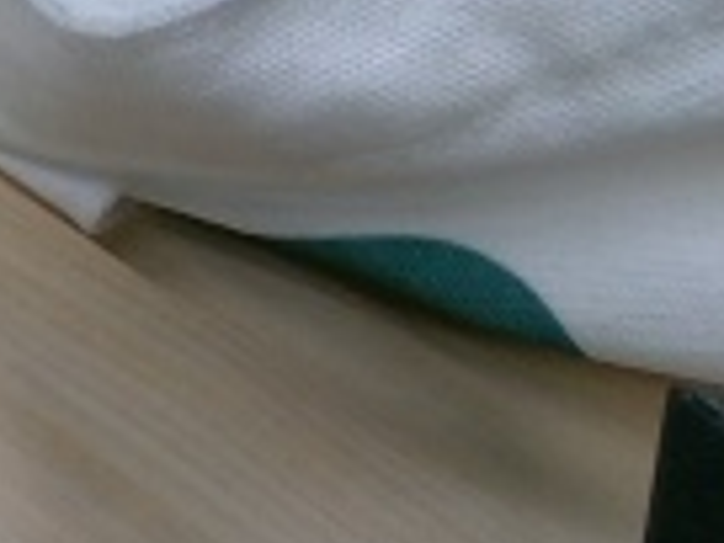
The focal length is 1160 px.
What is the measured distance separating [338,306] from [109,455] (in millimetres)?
39

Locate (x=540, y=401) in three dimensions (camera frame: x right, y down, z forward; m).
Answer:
(0.023, 0.018, 0.163)

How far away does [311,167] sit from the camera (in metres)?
0.127

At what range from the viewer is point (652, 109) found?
123 mm

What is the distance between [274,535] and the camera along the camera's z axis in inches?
5.76

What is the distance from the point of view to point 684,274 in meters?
0.137

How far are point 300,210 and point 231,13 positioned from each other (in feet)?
0.107

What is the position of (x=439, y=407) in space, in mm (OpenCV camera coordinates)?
(10, 19, 160)

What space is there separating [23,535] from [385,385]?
0.053 metres

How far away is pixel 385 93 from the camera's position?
118 millimetres

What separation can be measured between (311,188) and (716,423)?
0.056 m

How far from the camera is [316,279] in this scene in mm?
168

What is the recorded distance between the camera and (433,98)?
119mm

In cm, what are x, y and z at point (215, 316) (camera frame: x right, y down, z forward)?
(-2.1, 0.6, 16.2)

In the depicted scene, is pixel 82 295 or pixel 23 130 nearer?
pixel 23 130

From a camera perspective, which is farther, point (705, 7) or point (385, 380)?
point (385, 380)

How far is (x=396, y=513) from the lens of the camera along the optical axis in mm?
151

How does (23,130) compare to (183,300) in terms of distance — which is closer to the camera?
(23,130)

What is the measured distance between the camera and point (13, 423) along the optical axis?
0.486 ft

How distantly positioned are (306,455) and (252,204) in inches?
1.37

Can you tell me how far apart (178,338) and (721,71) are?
0.249ft
